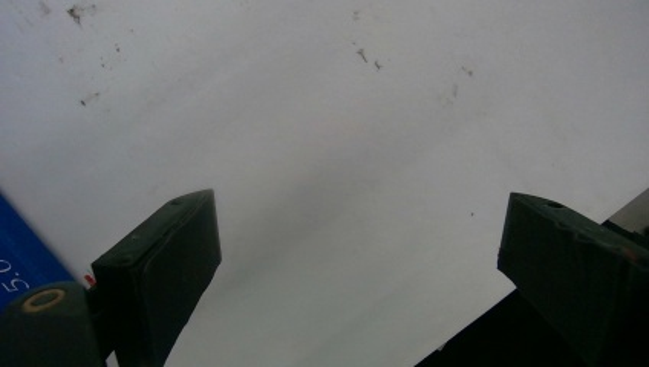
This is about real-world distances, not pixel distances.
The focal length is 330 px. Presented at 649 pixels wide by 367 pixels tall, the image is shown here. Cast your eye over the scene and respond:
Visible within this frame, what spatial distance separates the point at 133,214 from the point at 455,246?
174mm

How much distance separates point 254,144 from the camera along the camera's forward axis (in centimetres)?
17.3

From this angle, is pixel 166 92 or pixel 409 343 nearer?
pixel 166 92

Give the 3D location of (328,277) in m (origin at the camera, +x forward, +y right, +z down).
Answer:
(0.181, 0.003, 0.052)

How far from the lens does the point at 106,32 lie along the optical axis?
0.162m

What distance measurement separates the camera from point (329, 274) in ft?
0.595

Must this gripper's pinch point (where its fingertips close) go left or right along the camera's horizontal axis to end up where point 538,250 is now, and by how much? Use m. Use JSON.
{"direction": "right", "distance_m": 0.040}

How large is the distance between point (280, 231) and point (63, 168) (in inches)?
4.44

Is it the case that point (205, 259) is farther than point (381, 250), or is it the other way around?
point (381, 250)

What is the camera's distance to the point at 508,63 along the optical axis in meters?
0.185

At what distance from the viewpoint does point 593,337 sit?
6.3cm

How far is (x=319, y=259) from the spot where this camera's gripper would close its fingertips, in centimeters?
7.7

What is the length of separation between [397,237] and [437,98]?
80 mm

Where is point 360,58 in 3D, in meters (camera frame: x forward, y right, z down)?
(0.176, 0.020, -0.066)

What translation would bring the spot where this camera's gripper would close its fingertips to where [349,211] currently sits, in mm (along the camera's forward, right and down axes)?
(68, 4, 9)

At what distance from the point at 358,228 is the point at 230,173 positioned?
0.075 m

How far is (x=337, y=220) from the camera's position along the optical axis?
18.0cm

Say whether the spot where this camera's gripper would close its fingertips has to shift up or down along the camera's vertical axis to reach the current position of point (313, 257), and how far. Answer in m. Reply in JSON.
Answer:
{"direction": "down", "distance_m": 0.034}

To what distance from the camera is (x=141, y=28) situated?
0.164 meters

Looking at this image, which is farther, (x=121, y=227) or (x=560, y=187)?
(x=560, y=187)

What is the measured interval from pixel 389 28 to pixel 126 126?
0.478 ft

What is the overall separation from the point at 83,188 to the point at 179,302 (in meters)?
0.130

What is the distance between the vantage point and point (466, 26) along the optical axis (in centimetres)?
18.1

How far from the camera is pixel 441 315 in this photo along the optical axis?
190 mm

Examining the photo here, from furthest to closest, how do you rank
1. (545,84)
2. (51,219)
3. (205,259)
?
(545,84), (51,219), (205,259)

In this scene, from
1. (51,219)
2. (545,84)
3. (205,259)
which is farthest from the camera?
(545,84)

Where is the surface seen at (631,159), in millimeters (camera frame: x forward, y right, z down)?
(197, 185, -14)
